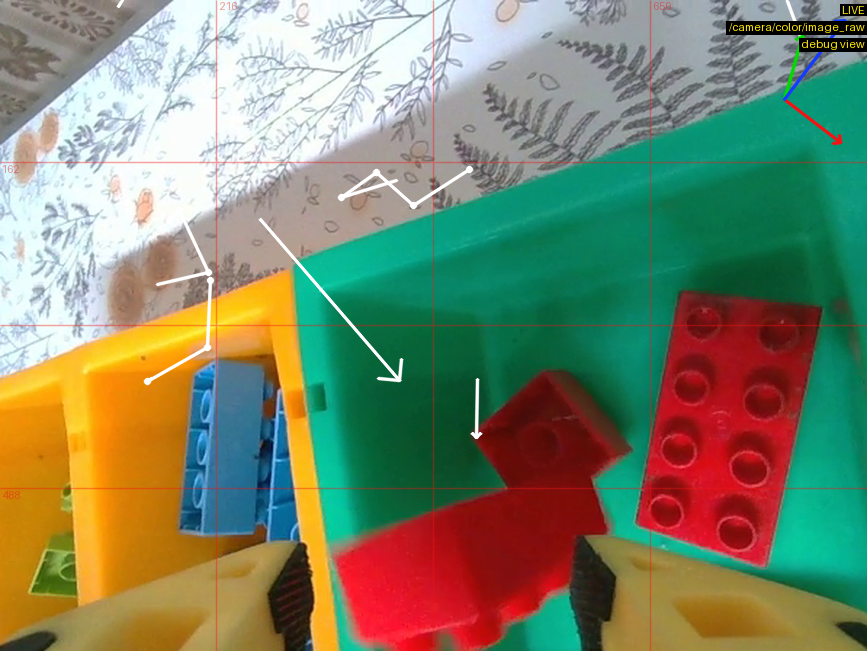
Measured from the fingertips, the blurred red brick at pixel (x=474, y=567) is 8 mm away.
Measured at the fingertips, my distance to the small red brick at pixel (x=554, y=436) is 77 mm.
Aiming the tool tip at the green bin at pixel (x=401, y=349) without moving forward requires 10 mm left and 6 mm up.
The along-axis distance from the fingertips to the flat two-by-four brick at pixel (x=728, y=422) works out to 47 mm.
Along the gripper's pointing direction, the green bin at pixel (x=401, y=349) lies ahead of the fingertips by 71 mm.
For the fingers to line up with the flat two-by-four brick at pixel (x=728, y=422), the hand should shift 71 mm right.
